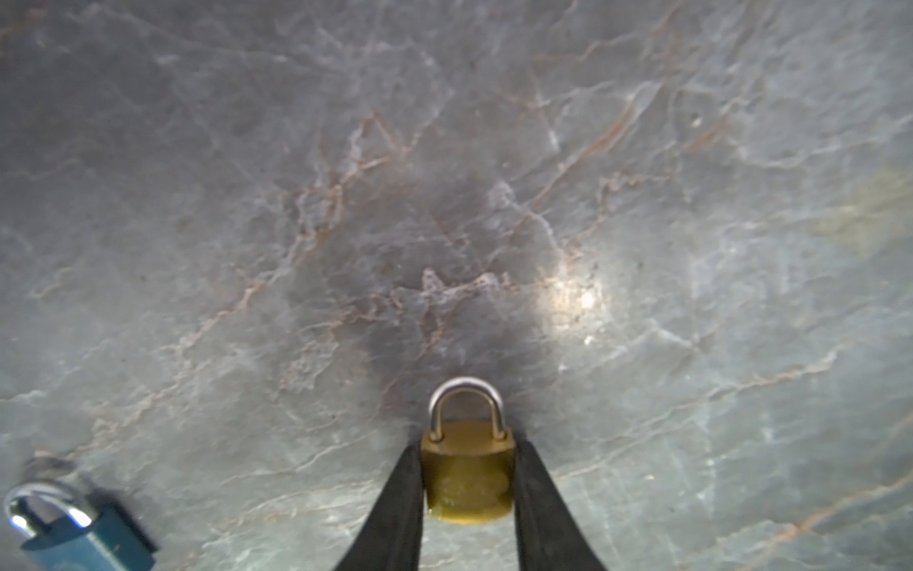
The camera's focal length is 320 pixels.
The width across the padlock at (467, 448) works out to 1.0 inches.
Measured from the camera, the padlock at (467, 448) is 3.4 inches away.
